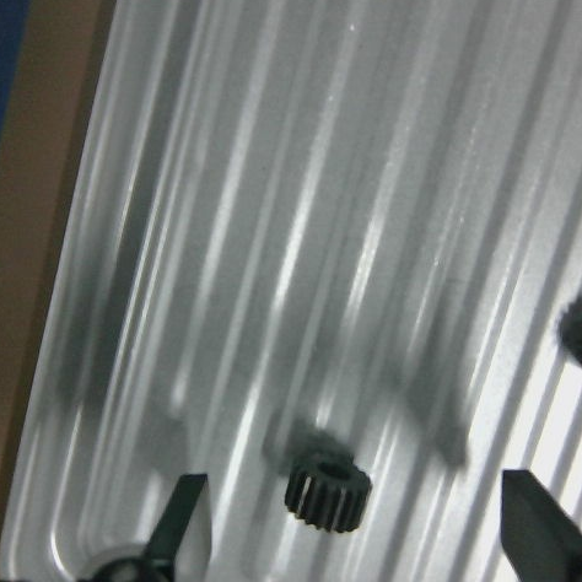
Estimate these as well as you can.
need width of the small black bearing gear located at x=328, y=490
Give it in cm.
2.1
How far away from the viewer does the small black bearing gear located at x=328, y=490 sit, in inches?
5.6
